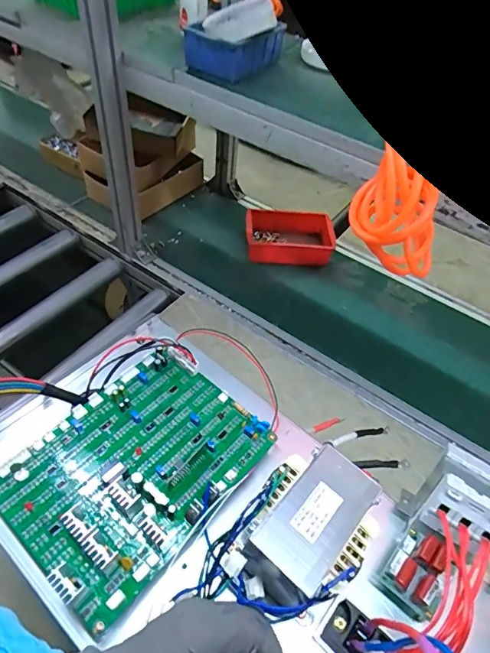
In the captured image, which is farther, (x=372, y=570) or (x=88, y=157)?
(x=88, y=157)

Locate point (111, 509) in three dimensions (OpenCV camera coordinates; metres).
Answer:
(-0.112, 0.153, 0.361)

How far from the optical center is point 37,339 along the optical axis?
0.961m

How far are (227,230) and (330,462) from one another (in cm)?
77.2

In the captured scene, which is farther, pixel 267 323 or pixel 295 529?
pixel 267 323

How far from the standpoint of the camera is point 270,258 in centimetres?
92.1

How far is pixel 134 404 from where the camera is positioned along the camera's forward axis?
0.428 metres

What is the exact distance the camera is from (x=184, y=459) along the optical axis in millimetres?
397

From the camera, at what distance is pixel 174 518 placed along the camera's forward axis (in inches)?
14.30

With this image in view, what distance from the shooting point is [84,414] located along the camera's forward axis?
1.359 ft

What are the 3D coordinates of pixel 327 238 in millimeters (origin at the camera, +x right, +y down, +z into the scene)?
(189, -201, 990)

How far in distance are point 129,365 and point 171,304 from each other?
43.2cm

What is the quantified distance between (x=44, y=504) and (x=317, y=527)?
224 mm

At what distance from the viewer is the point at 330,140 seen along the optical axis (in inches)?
22.38

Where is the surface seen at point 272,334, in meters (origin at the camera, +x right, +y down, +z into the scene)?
(0.055, 0.016, 0.848)

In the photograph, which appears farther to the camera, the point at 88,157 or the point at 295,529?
the point at 88,157

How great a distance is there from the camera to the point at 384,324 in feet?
2.905

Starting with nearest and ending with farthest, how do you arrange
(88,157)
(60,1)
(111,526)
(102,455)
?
1. (111,526)
2. (102,455)
3. (60,1)
4. (88,157)

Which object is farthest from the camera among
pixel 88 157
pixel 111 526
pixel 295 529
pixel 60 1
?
pixel 88 157

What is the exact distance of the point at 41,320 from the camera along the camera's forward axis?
84.8cm

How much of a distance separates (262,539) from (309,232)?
0.826 metres

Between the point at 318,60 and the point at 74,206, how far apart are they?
0.636 metres
